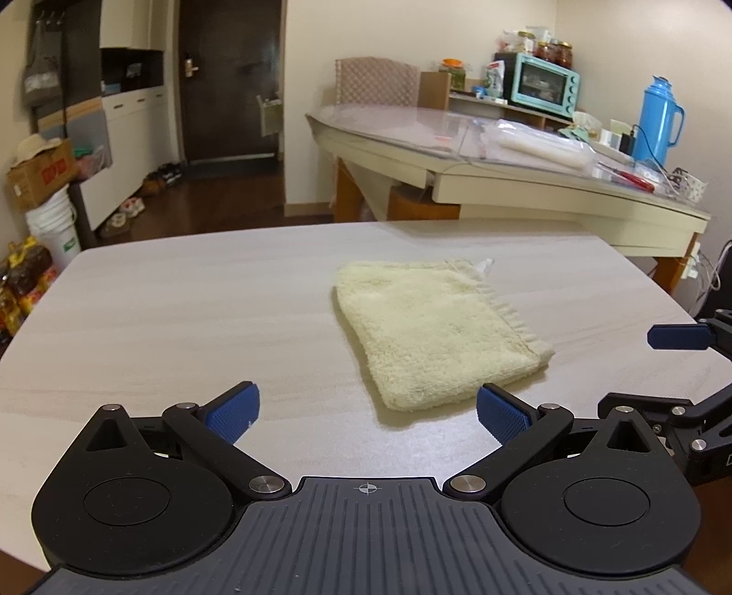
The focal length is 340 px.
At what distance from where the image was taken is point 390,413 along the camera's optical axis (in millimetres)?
204

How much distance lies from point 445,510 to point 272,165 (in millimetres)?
3124

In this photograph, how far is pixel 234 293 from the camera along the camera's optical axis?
29.5cm

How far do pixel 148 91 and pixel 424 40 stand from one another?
219.9cm

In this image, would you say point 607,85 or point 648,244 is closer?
point 648,244

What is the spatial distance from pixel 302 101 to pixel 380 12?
2.140 feet

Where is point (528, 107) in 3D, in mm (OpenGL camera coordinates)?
(855, 1032, -1448)

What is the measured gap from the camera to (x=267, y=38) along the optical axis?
2.333 m

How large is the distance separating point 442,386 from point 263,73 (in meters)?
3.324

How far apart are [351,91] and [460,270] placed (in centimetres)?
151.2

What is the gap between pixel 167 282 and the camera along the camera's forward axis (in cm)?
30.1

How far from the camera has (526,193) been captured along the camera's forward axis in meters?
0.438

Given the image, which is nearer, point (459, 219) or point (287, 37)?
point (459, 219)

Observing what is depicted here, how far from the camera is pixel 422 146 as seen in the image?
0.414m

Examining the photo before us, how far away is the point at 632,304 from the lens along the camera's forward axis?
0.318m

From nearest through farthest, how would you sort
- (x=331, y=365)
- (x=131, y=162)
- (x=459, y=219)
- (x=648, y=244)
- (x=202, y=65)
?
(x=331, y=365), (x=459, y=219), (x=648, y=244), (x=131, y=162), (x=202, y=65)

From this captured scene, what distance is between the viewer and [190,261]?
334mm

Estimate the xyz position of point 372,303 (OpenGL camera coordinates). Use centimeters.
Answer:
(0.5, 0.0, -26.4)

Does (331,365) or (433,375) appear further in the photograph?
(331,365)

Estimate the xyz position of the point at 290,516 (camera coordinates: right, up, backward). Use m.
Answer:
(-0.013, -0.036, -0.049)

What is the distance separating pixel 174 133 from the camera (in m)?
2.585

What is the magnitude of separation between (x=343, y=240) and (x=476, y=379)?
0.764 feet

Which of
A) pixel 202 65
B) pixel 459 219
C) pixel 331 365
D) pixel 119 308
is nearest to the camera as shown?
pixel 331 365
